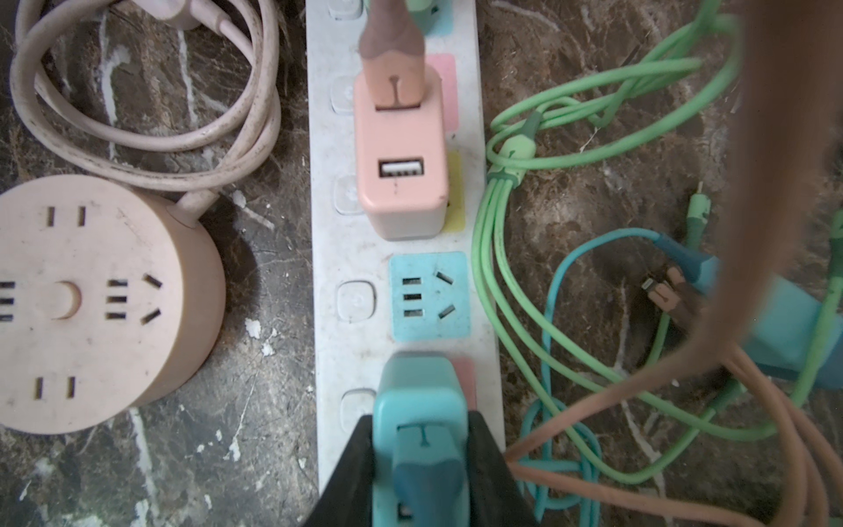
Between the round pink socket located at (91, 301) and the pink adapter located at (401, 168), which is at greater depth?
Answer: The round pink socket
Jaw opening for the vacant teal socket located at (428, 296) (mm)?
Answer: About 33 millimetres
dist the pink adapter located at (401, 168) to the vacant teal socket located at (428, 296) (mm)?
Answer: About 58 millimetres
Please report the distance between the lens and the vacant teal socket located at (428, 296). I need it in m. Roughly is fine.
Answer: About 0.12 metres
